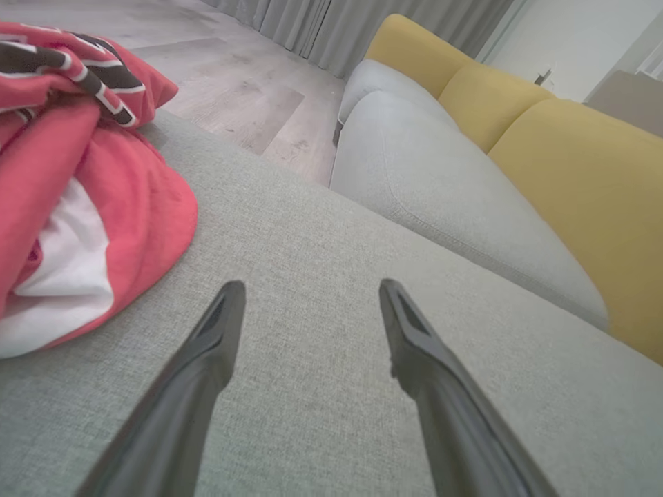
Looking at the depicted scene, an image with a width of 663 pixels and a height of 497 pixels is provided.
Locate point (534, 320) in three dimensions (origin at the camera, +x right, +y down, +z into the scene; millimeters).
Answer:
(208, 74, 353)

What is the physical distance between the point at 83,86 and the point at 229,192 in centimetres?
12.5

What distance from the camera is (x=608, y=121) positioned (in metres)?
1.07

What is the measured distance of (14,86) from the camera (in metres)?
0.12

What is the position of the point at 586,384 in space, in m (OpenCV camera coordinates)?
(0.223, 0.119, 0.296)

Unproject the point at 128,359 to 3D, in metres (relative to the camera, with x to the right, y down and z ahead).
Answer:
(-0.086, 0.047, 0.135)

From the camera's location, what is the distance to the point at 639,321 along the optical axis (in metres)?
0.69

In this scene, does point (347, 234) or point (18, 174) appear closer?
point (18, 174)

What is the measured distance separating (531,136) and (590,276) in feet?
2.36

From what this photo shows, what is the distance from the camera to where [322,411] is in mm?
161

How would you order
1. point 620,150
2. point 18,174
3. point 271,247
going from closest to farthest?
point 18,174, point 271,247, point 620,150

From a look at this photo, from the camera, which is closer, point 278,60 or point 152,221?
point 152,221

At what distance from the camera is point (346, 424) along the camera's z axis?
0.16m

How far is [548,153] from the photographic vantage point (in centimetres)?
119.1

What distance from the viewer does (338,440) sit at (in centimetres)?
15.4

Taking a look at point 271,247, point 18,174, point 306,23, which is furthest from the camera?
point 306,23

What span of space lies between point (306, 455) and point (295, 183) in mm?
258

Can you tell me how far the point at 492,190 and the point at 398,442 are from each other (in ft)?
2.52

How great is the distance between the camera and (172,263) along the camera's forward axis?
0.581ft

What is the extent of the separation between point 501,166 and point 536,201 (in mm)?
347

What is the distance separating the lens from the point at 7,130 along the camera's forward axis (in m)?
0.13

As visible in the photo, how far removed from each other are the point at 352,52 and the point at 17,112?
11.590 ft

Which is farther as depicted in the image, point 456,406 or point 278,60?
point 278,60
